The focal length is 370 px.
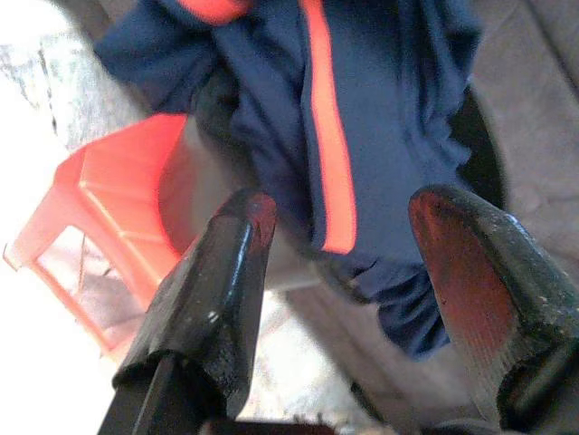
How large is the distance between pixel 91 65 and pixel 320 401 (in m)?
1.037

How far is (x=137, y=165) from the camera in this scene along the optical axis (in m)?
0.415

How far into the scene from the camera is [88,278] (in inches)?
28.98

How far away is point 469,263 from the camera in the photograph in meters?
0.073

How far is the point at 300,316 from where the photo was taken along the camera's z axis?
101.3 centimetres

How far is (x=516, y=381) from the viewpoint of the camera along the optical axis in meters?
0.062

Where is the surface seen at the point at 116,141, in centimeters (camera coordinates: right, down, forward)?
(-19.2, -7.9, 40.4)

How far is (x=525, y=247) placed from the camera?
2.59 inches

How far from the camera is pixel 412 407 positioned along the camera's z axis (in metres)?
0.876

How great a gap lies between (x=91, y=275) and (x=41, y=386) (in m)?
0.208

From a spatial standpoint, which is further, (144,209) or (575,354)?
(144,209)

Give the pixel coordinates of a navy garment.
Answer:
(362, 100)

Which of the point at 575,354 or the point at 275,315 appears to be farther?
the point at 275,315

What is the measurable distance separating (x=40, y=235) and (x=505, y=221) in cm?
56.8

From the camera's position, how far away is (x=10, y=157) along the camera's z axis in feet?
2.385

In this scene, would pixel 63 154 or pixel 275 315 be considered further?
pixel 275 315

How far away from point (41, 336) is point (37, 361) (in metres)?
0.041

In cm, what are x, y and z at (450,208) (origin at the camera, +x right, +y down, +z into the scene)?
(3.7, -0.1, 8.3)
